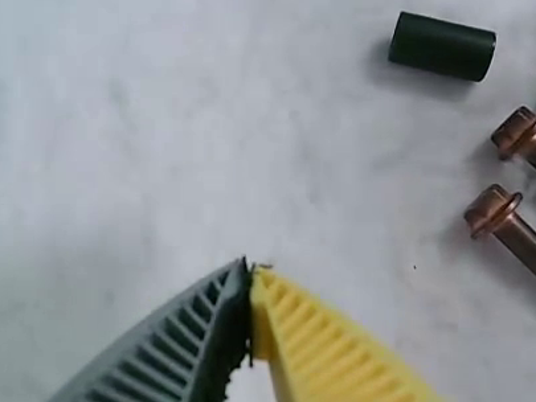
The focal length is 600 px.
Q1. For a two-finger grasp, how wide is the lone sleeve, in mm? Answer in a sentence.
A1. The real width of the lone sleeve is roughly 16 millimetres.

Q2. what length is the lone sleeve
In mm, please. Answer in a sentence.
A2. End to end, the lone sleeve spans about 31 millimetres.

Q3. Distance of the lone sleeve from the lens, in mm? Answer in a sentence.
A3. The z-distance from the camera to the lone sleeve is 189 millimetres.

